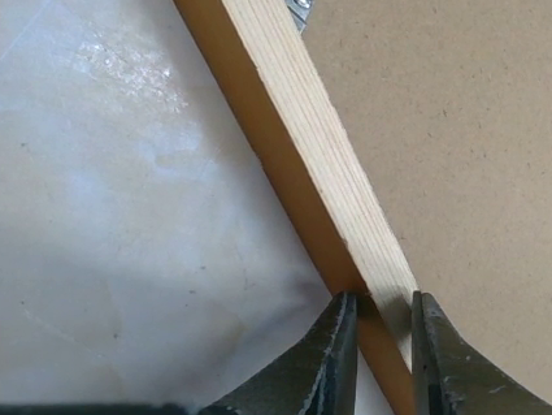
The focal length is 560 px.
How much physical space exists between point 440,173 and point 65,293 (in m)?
0.11

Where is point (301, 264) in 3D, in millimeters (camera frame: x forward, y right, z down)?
(152, 7, 15)

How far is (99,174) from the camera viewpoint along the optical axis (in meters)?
0.13

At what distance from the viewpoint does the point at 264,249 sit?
0.481ft

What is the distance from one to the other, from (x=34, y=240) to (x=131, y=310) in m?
0.02

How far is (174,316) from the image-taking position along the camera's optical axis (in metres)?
0.14

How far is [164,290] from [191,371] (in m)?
0.02

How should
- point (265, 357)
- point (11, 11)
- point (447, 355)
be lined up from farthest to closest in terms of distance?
point (265, 357) > point (11, 11) > point (447, 355)

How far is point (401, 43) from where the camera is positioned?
0.16 metres

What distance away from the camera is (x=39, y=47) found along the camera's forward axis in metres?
0.13

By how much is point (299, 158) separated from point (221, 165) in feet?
0.07

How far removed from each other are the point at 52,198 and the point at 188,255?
0.101ft

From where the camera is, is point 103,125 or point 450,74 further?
point 450,74

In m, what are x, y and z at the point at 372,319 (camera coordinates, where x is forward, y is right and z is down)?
(0.145, 0.025, 0.029)

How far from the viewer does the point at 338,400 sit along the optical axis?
4.58 inches

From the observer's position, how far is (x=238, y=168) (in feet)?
0.47

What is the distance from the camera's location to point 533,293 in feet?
0.61

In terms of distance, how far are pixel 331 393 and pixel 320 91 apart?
6.9 cm

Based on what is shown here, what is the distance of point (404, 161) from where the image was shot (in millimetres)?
161

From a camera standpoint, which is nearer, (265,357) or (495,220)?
(265,357)

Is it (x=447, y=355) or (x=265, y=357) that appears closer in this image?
(x=447, y=355)

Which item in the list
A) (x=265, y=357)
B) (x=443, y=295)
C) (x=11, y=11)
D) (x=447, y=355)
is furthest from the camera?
(x=443, y=295)

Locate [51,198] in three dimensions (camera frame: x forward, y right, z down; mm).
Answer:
(126, -45, -2)
